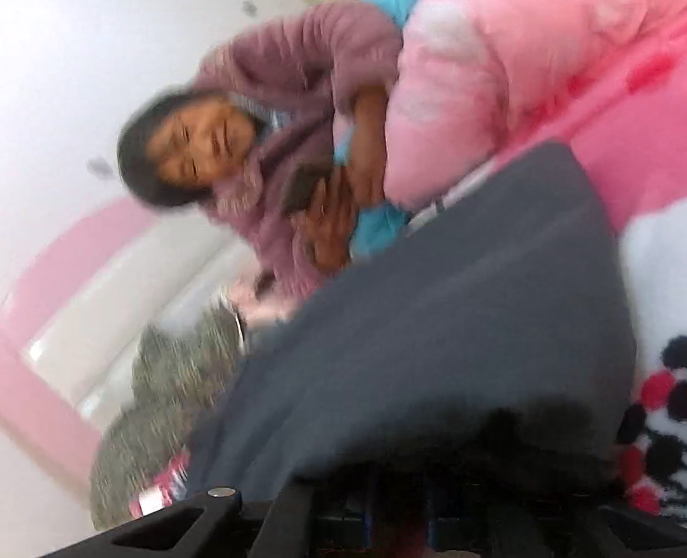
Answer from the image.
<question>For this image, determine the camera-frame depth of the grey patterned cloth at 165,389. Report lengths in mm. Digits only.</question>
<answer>785</answer>
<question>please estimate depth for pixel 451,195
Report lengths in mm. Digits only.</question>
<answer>537</answer>
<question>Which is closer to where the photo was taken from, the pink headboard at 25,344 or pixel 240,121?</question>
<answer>pixel 240,121</answer>
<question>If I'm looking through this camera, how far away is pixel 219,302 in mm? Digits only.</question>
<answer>884</answer>
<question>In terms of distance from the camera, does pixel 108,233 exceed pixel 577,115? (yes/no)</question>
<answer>Yes.</answer>
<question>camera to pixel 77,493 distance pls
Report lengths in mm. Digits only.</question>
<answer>795</answer>
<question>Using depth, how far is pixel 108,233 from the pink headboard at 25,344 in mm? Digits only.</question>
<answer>351</answer>
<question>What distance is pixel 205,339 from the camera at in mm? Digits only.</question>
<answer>839</answer>
